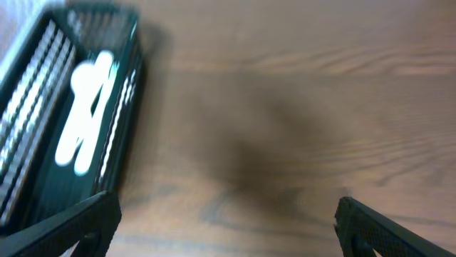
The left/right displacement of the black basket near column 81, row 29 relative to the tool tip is 210 mm left.
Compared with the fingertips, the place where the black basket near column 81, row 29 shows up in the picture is higher.
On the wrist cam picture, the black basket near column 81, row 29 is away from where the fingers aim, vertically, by 62 mm up.
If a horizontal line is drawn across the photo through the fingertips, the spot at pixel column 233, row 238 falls below it.
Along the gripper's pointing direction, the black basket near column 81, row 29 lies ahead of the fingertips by 285 mm.
